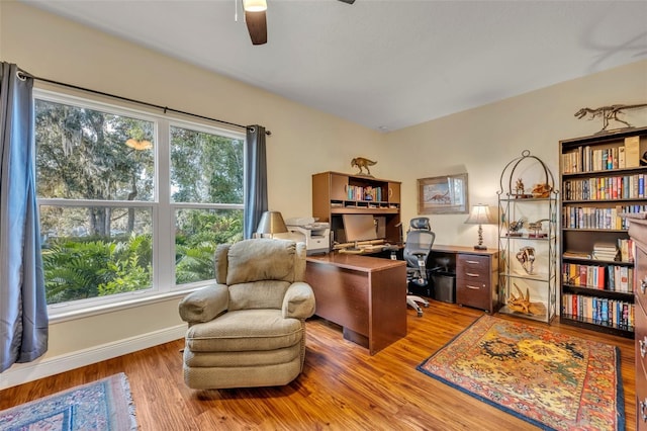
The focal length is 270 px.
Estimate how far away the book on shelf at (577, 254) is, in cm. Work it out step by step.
Opposite edges: (562, 253), (591, 256)
Real size ~ 30.1 cm
Apparent size = sqrt((591 - 562)**2 + (256 - 253)**2) = 29 px
Depth = focal length * real size / apparent size = 270 * 30.1 / 29 = 280.2 cm
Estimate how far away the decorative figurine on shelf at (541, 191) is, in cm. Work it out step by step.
Opposite edges: (531, 190), (553, 190)
Real size ~ 24.4 cm
Apparent size = 553 - 531 = 22 px
Depth = focal length * real size / apparent size = 270 * 24.4 / 22 = 299.5 cm
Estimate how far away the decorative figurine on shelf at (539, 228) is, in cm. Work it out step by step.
Opposite edges: (527, 228), (548, 228)
Real size ~ 24.3 cm
Apparent size = 548 - 527 = 21 px
Depth = focal length * real size / apparent size = 270 * 24.3 / 21 = 312.4 cm
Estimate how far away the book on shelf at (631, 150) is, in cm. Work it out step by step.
Opposite edges: (631, 136), (632, 167)
Real size ~ 28.6 cm
Apparent size = sqrt((632 - 631)**2 + (167 - 136)**2) = 31 px
Depth = focal length * real size / apparent size = 270 * 28.6 / 31 = 249.1 cm
